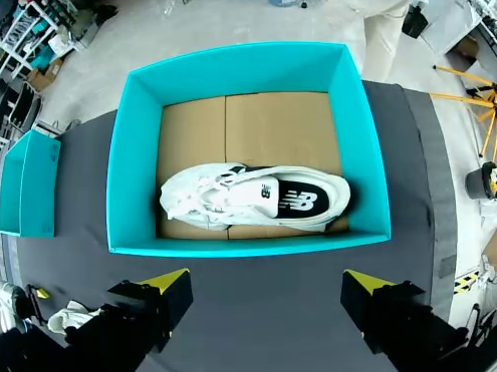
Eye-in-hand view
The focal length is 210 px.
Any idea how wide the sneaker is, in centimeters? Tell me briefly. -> From the image, the width of the sneaker is estimated at 7.3cm.
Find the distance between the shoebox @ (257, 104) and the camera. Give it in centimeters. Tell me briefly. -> Relative to the camera, the shoebox @ (257, 104) sits at a depth of 38.4cm.
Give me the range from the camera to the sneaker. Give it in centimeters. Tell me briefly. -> The sneaker appears at a camera distance of 28.2cm.
